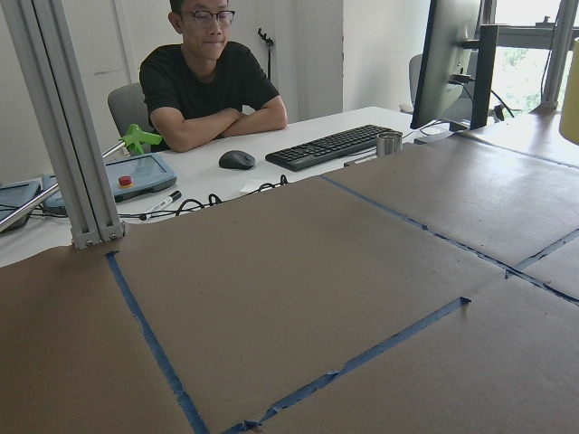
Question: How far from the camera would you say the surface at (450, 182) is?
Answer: 748mm or so.

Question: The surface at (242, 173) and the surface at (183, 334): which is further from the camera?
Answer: The surface at (242, 173) is deeper.

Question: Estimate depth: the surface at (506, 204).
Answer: 661mm.

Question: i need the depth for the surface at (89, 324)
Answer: Maybe 455mm.

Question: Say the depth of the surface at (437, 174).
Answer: 782mm.

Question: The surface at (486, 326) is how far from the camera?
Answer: It's 423mm away.

